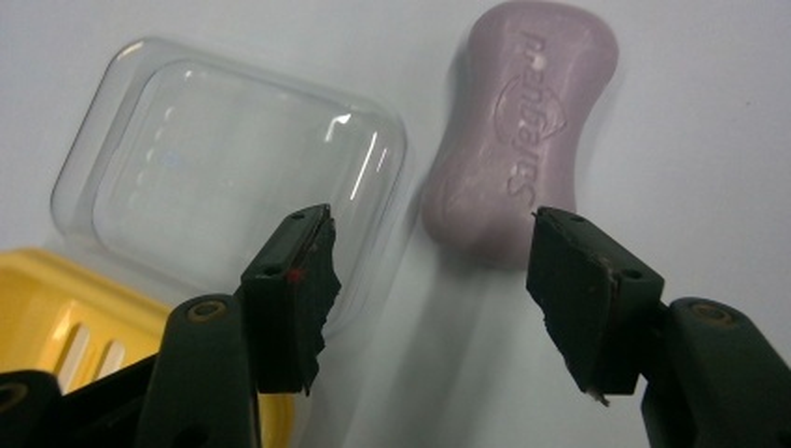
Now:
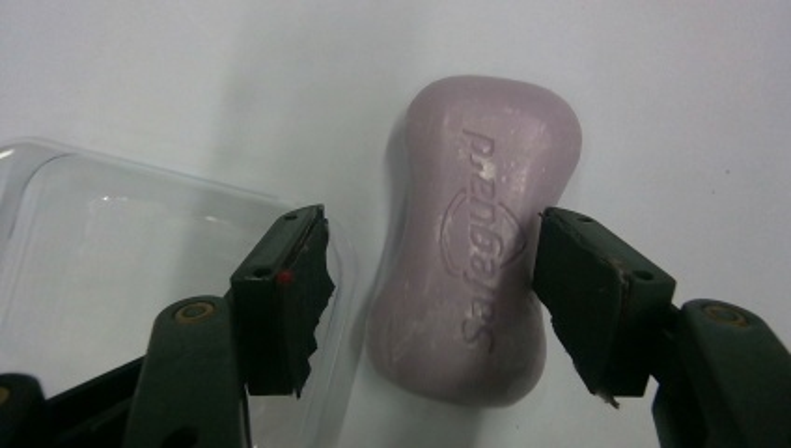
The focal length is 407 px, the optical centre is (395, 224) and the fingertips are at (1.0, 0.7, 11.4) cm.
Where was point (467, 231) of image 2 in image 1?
[517, 108]
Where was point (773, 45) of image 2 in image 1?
out of view
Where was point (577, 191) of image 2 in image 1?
[614, 98]
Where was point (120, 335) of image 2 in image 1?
[205, 204]
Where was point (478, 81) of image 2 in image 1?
[535, 0]
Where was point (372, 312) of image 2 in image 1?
[429, 180]
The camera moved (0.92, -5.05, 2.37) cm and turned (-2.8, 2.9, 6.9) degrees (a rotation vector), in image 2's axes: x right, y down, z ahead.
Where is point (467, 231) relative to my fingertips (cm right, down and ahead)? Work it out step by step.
Match in image 1: (517, 108)
Lens distortion: small
Without the rotation = (517, 108) rotated by (2.8, -2.9, -6.9) degrees = (481, 75)
Parallax in y = 75 − 231 = -156 px
Pixels from centre = 75 − 224 = -149 px
Depth = (focal length × move down − pixels from centre × move ahead) / parallax = (407 × (-5.05) − (-149) × 2.37) / (-156) = (-2055.35 − (-353.13)) / (-156) = -1702.22 / (-156) = 10.9 cm
Right of the camera = (x − centre x) × depth / focal length = (467 − 395) × 10.9 / 407 = 1.9 cm
Down from the camera = (y − centre y) × depth / focal length = (231 − 224) × 10.9 / 407 = 0.2 cm
From the fingertips = (right, down, depth) − fingertips = (1.9, 0.2, 10.9) − (1.0, 0.7, 11.4) = (0.9, -0.5, -0.5) cm
Between the fingers? yes
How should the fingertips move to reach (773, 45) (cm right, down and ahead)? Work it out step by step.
Match in image 1: out of view, so can't triangulate
Estimated depth ≈ 13.1 cm
Right of the camera = (x − centre x) × depth / focal length = (773 − 395) × 13.1 / 407 = 12.2 cm
Down from the camera = (y − centre y) × depth / focal length = (45 − 224) × 13.1 / 407 = -5.8 cm
From the fingertips = (right, down, depth) − fingertips = (12.2, -5.8, 13.1) − (1.0, 0.7, 11.4) = (11.2, -6.5, 1.7) cm
Between the fingers? no
